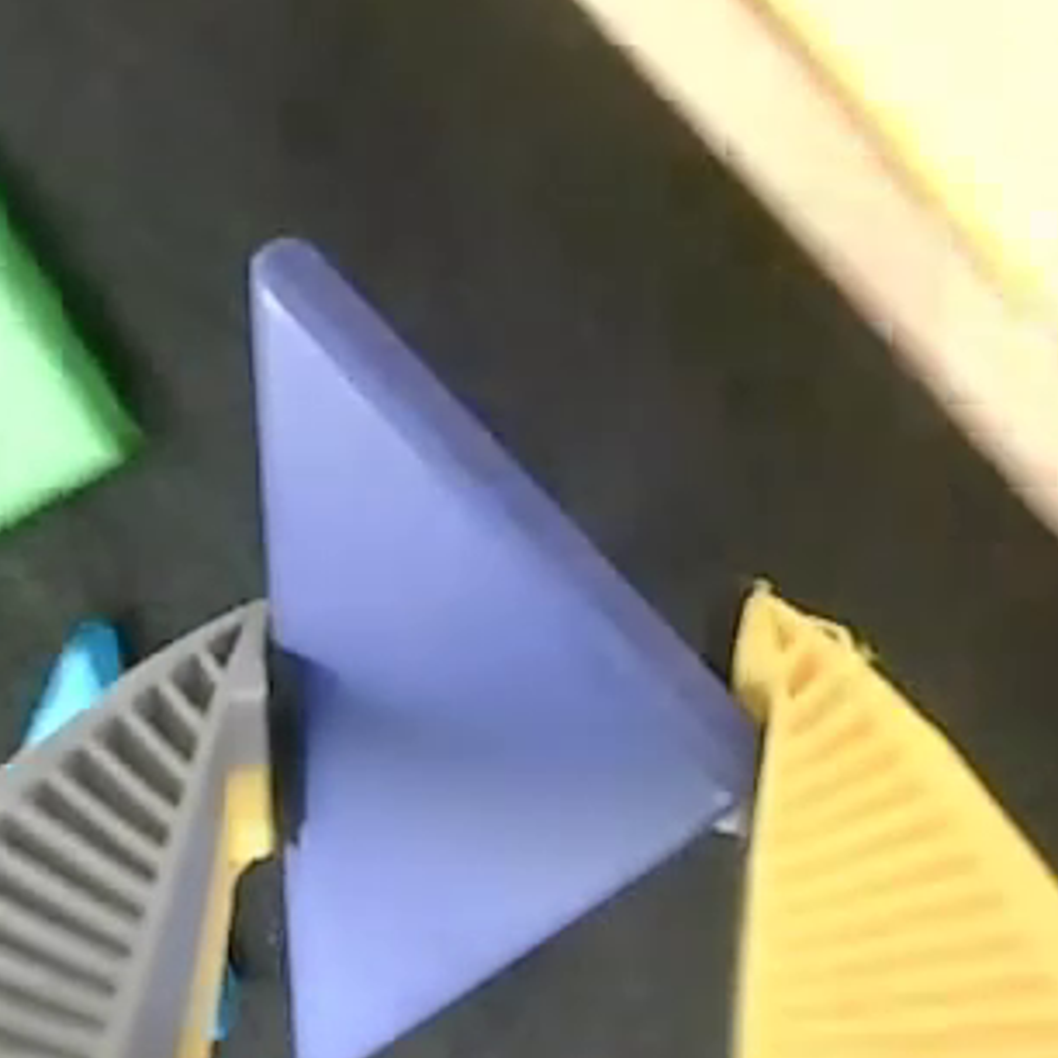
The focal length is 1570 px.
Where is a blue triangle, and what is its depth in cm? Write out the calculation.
Pixel: (523, 741)
Opposite edges: (293, 665), (679, 642)
Apparent span = √((679 - 293)² + (665 - 642)²) = 387 px
Actual span ≈ 2.9 cm
Depth = focal length · actual span / apparent span = 1570 · 2.9 / 387 = 11.8 cm
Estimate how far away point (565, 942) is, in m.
0.174
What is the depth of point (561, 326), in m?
0.155
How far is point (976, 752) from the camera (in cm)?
16.2
